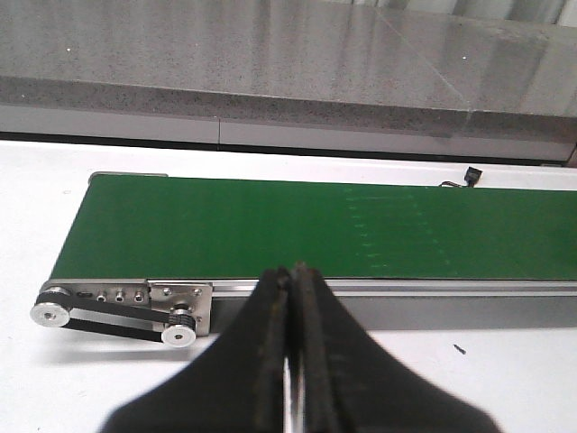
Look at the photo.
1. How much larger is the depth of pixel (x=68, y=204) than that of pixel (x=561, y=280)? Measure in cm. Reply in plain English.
Pixel (x=68, y=204) sits 10.3 centimeters further back.
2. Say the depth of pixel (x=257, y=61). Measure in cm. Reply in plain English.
About 73.1 centimeters from the camera.
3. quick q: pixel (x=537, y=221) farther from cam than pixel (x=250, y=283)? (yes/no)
Yes
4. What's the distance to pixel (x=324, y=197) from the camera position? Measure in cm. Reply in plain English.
It's roughly 48.9 centimeters from the lens.
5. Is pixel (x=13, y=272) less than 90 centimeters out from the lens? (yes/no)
Yes
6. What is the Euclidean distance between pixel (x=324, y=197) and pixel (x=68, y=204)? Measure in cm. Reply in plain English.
approx 30.4 centimeters
